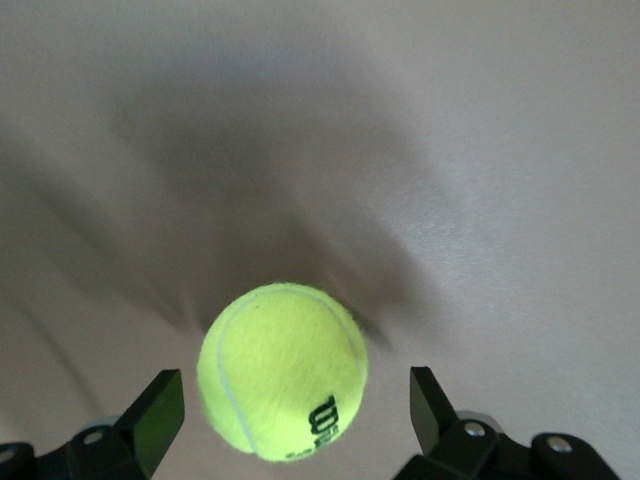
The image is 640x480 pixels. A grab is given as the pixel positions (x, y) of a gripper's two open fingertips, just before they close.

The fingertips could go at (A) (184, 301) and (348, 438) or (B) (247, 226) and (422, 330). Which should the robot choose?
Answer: A

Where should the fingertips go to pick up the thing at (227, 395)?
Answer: [[186, 322], [389, 384]]

